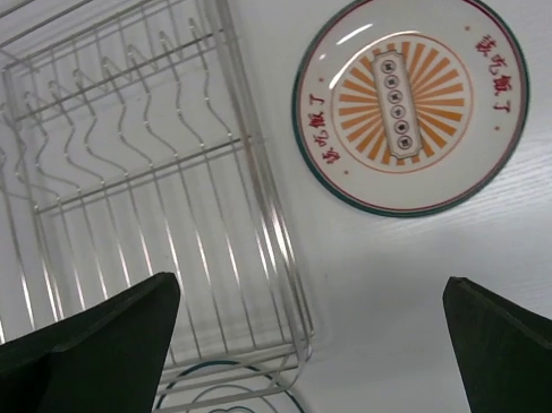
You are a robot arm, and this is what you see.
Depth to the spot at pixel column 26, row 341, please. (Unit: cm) around 9.4 cm
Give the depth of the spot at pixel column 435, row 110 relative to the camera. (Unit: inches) around 15.1 in
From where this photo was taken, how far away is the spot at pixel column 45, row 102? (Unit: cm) around 54.0 cm
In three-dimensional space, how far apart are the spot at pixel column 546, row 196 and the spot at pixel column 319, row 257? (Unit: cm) around 20.3 cm
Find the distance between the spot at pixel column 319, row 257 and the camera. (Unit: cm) around 41.6 cm
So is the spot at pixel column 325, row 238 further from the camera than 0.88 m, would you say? nope
